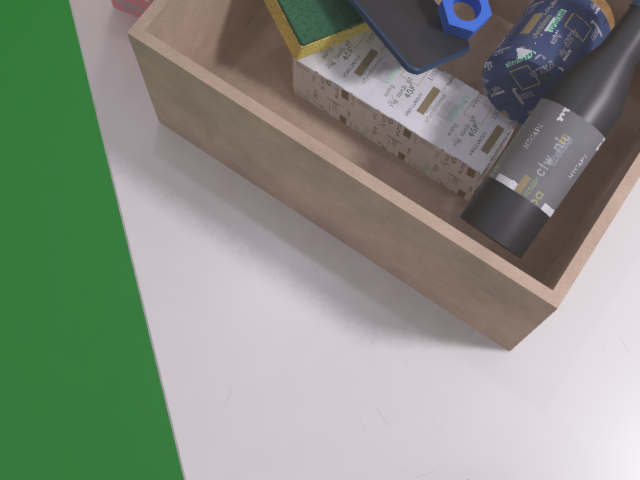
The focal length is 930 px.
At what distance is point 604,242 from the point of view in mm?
876

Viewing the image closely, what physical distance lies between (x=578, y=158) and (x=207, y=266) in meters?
0.348

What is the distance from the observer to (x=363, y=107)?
0.847m

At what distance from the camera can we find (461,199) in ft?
2.898

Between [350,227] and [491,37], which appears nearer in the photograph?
[350,227]

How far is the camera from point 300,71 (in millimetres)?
863

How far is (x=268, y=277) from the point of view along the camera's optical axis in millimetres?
861

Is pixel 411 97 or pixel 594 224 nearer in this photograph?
pixel 594 224

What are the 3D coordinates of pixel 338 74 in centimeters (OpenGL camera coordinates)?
(1.7, 15.1, -84.3)

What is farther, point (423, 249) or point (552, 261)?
point (552, 261)

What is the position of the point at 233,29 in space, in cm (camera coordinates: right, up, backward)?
(-8.5, 20.7, -91.0)

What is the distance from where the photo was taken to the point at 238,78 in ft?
3.014

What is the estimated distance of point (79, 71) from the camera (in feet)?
5.971

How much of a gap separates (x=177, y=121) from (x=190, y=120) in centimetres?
3.2

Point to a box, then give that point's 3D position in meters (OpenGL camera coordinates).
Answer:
(407,110), at (0.079, 0.116, -0.833)

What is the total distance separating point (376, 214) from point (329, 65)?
17.4cm

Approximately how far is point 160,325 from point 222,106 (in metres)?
0.218

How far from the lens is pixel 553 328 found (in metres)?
0.850
